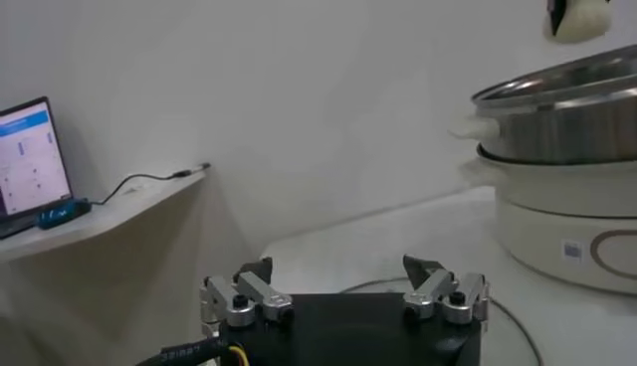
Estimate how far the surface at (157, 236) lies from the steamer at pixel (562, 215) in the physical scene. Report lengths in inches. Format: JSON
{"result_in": 32.4}
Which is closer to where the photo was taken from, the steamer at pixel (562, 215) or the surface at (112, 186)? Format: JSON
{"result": "steamer at pixel (562, 215)"}
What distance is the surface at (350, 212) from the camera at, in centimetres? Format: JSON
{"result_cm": 75.2}
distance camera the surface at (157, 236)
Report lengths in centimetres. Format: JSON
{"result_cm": 81.7}
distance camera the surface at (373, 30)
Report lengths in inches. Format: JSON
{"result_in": 25.9}
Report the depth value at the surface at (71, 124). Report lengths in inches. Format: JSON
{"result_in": 30.4}
